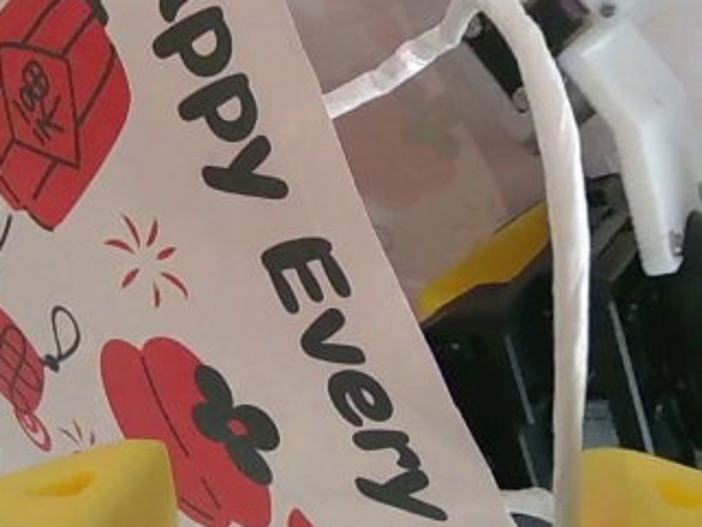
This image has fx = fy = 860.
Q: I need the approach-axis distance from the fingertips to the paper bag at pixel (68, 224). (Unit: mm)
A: Around 111 millimetres forward.
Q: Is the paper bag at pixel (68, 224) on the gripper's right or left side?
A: Left, I think.
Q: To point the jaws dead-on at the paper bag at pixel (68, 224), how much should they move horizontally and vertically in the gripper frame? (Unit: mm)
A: Move 76 millimetres left and 30 millimetres down.
